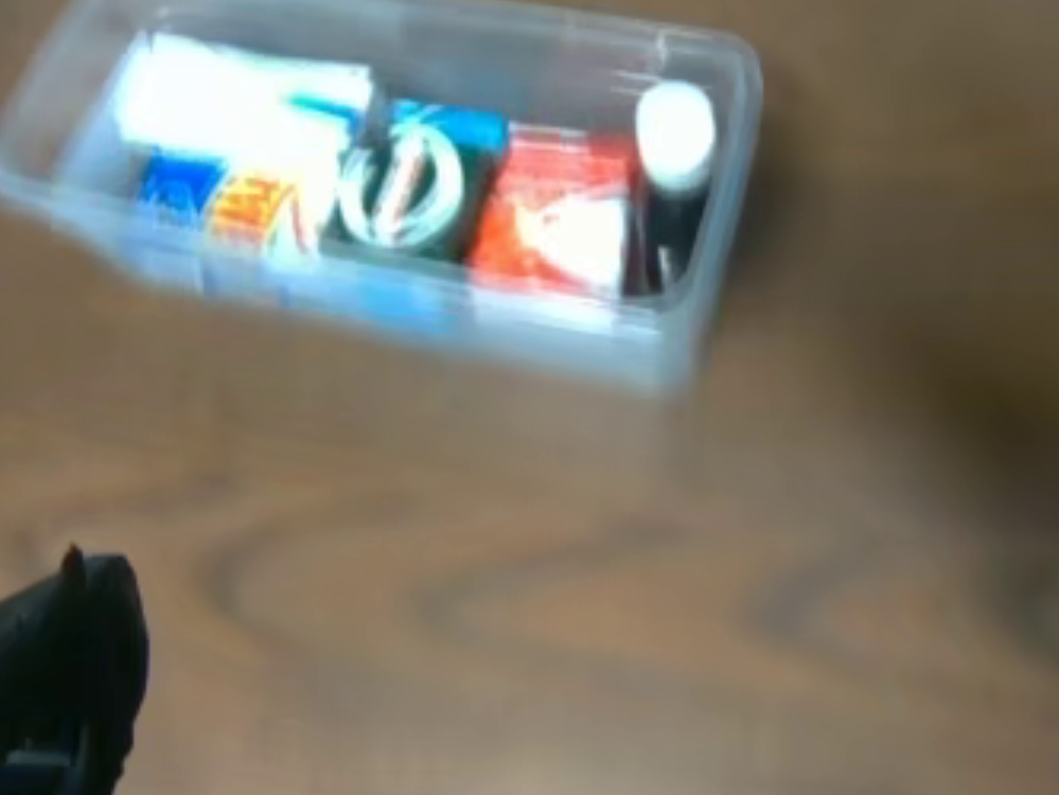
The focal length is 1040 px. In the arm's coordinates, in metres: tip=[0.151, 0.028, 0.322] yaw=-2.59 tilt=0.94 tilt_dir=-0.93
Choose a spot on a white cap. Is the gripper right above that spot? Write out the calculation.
White cap: pixel (672, 112)
Spot straight below the gripper: (756, 788)
Gap right in the picture ≈ -0.020 m
Gap up in the picture ≈ 0.224 m
Picture right, in the arm's axes = (cos(yaw), sin(yaw)) = (cos(-2.59), sin(-2.59)) = (-0.852, -0.524)
Picture up, in the arm's axes = (-sin(yaw), cos(yaw)) = (0.524, -0.852)
Move = gap right × picture right + gap up × picture up = -0.020 × (-0.852, -0.524) + 0.224 × (0.524, -0.852) = (0.134, -0.180) m
Goal = tip + move = (0.151, 0.028) + (0.134, -0.180) = (0.285, -0.152) m
Distance to move = √(0.134² + (-0.180)²) = 0.224 m
Lined up (within 0.02 m)? 0.224 ≥ 0.02, so no
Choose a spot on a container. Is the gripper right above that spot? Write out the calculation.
Container: pixel (545, 65)
Spot straight below the gripper: (756, 788)
Gap right in the picture ≈ -0.082 m
Gap up in the picture ≈ 0.291 m
Picture right, in the arm's axes = (cos(yaw), sin(yaw)) = (cos(-2.59), sin(-2.59)) = (-0.852, -0.524)
Picture up, in the arm's axes = (-sin(yaw), cos(yaw)) = (0.524, -0.852)
Move = gap right × picture right + gap up × picture up = -0.082 × (-0.852, -0.524) + 0.291 × (0.524, -0.852) = (0.222, -0.205) m
Goal = tip + move = (0.151, 0.028) + (0.222, -0.205) = (0.373, -0.177) m
Distance to move = √(0.222² + (-0.205)²) = 0.302 m
Lined up (within 0.02 m)? 0.302 ≥ 0.02, so no
